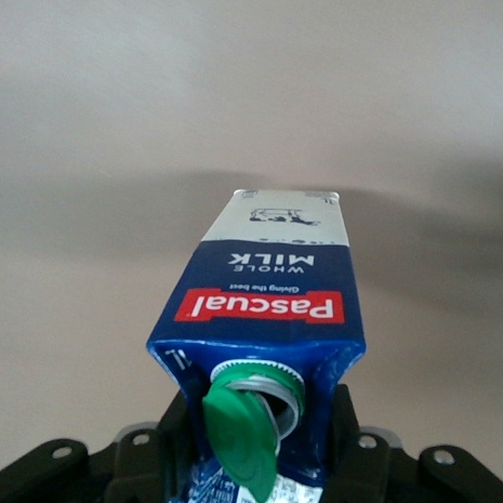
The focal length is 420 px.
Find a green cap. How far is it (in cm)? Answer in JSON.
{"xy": [246, 435], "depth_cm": 11.8}
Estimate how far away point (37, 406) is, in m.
0.502
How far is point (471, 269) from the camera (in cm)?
43.1
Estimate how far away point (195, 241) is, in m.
0.423
